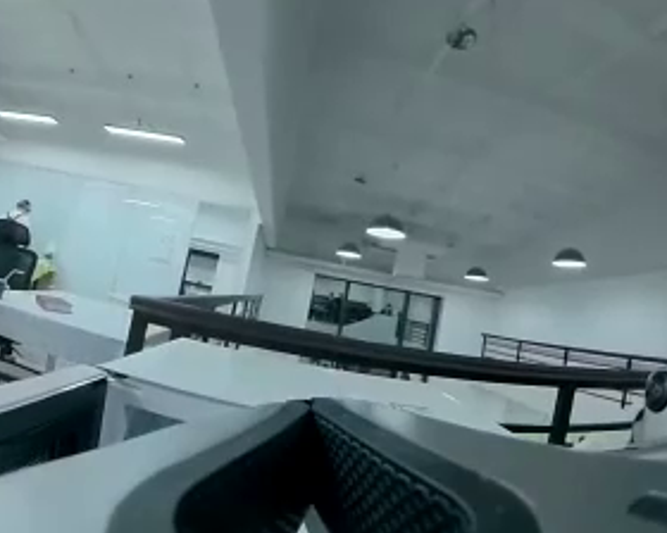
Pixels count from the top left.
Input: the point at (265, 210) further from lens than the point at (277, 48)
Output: yes
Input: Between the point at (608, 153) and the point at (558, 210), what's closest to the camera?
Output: the point at (608, 153)
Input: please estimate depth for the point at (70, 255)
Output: 14.4 ft
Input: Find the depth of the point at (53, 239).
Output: 14.1 ft
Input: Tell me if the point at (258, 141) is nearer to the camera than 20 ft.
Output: yes
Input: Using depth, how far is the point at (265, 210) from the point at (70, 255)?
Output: 9.8 ft
